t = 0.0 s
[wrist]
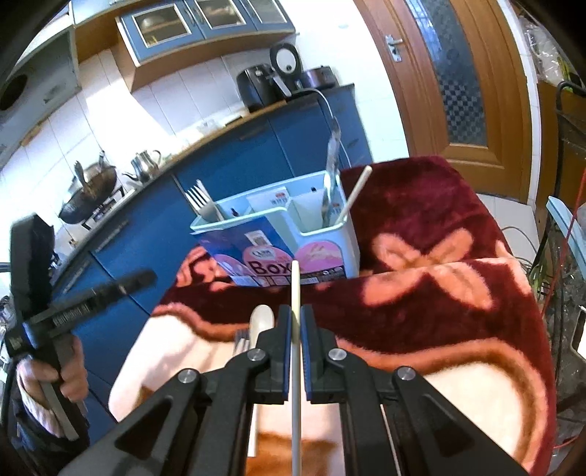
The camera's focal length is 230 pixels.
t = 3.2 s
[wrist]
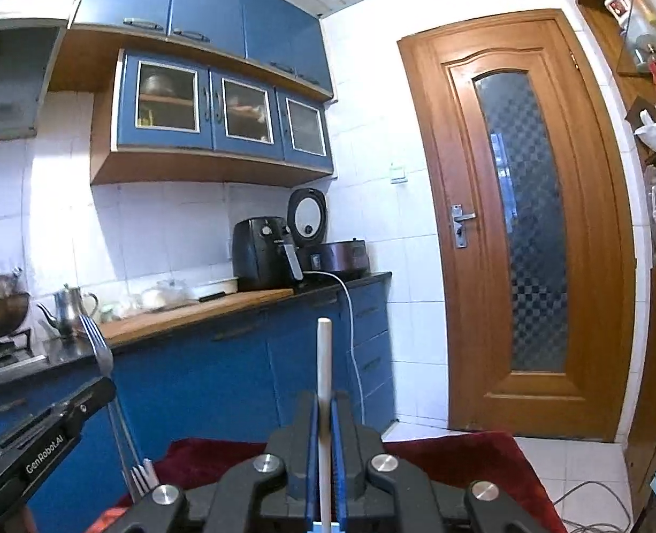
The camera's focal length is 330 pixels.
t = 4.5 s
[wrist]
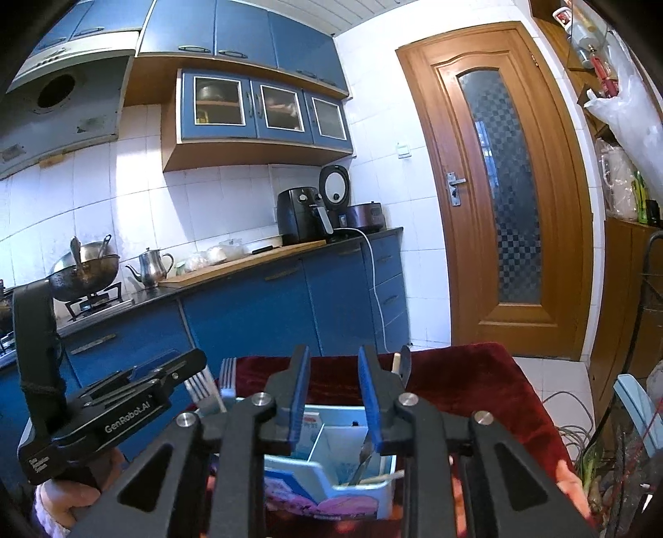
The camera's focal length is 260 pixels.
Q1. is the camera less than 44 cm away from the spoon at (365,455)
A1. yes

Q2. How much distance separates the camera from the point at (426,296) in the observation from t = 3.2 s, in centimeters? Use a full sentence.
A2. In camera coordinates, the point at (426,296) in the observation from t = 3.2 s has a depth of 143.8 cm.

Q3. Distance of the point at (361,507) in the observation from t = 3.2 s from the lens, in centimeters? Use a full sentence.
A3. The point at (361,507) in the observation from t = 3.2 s appears at a camera distance of 6.1 cm.

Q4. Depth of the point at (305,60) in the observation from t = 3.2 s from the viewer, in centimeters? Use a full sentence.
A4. The distance from the camera to the point at (305,60) in the observation from t = 3.2 s is 141.6 cm.

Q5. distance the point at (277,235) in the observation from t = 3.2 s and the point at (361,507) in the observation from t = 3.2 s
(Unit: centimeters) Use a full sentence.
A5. The vector from the point at (277,235) in the observation from t = 3.2 s to the point at (361,507) in the observation from t = 3.2 s has a length of 122.1 cm.

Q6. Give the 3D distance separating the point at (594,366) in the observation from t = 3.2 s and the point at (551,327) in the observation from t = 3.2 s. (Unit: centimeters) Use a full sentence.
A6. The point at (594,366) in the observation from t = 3.2 s and the point at (551,327) in the observation from t = 3.2 s are 26.9 cm apart.

